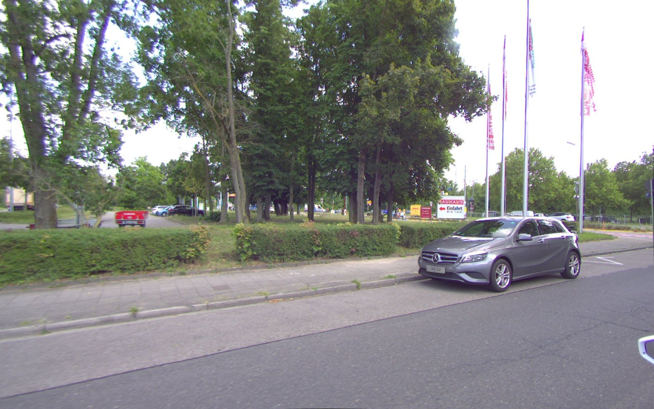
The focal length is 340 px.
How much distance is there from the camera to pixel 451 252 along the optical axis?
661 centimetres

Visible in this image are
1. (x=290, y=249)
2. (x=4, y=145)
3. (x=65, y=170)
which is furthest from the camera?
(x=4, y=145)

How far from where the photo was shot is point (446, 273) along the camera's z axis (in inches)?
263

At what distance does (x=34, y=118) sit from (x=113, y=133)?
4.16 metres

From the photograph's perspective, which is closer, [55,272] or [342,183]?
[55,272]

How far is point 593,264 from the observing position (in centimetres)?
952

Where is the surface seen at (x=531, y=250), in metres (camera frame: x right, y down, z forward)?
(4.29, 0.88, 7.12)

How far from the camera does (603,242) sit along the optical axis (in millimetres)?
15341

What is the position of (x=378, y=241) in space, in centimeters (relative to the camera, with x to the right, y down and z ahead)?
(148, 102, 1018)

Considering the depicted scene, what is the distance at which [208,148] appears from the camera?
2985 cm

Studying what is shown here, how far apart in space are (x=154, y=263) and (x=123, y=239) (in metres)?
0.78

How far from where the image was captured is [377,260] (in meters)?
9.27

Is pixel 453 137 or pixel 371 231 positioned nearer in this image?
pixel 371 231

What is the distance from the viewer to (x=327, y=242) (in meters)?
9.22

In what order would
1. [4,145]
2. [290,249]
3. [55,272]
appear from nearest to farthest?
[55,272], [290,249], [4,145]

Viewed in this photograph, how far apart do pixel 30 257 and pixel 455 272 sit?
7.89 m

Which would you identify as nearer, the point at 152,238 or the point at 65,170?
the point at 152,238

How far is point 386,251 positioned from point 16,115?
1405 centimetres

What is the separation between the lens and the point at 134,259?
692 centimetres

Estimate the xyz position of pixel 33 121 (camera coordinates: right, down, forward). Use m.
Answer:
(-10.13, -2.81, 11.48)

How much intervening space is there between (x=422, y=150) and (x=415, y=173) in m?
8.45

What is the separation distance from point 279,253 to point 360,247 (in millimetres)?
2461

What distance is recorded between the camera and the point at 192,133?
32.0m
